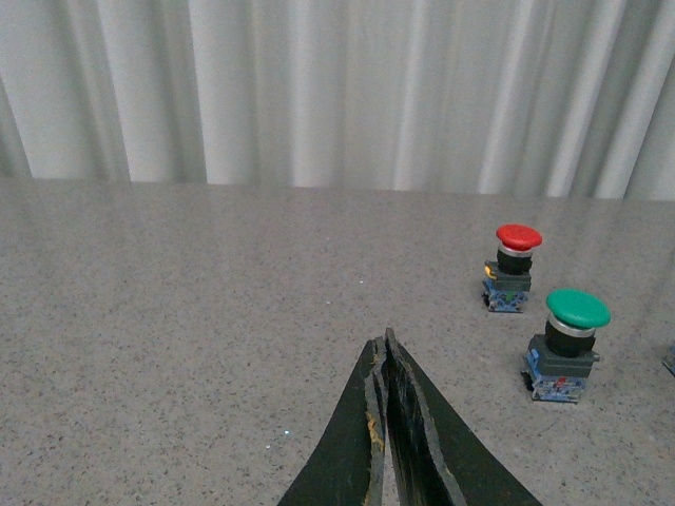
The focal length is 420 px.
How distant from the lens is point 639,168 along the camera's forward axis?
2.185 ft

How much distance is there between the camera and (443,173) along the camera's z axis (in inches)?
26.69

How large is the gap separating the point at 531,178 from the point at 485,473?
27.78 inches

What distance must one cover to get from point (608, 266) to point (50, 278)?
597 mm

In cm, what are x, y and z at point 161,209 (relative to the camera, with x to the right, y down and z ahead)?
(-24.4, -6.9, 58.5)

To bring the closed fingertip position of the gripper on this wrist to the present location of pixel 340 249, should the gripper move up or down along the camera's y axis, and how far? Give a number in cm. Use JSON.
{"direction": "up", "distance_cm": 3.3}

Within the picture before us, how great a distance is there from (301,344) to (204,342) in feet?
0.257

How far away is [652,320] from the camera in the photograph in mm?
382

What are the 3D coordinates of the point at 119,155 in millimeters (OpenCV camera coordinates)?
(-360, -171, 692)

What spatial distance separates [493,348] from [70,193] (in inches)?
24.64

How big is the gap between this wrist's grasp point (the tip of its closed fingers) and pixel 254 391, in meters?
0.215

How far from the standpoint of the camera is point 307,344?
34.1 cm

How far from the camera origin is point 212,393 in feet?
0.954

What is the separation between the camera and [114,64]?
23.36 inches

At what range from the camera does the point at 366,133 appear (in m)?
0.654

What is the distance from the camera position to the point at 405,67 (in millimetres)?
600

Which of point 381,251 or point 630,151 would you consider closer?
point 381,251

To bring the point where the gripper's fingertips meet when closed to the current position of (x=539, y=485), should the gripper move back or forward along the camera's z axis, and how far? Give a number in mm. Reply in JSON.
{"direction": "forward", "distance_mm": 136}

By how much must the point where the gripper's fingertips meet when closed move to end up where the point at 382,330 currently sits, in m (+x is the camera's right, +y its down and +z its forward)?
(0.030, 0.039, 0.257)

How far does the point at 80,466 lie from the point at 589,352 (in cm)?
32.4

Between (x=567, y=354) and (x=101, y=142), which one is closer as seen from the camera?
(x=567, y=354)

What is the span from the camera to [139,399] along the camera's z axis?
28.5 centimetres

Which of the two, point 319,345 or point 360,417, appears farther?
point 319,345

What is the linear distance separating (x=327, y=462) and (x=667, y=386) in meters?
0.355

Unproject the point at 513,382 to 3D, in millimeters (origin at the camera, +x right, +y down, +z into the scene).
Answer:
(130, 91, 310)

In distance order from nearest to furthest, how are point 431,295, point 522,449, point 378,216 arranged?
1. point 522,449
2. point 431,295
3. point 378,216

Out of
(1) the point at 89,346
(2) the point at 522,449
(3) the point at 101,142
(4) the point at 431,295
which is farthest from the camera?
(3) the point at 101,142
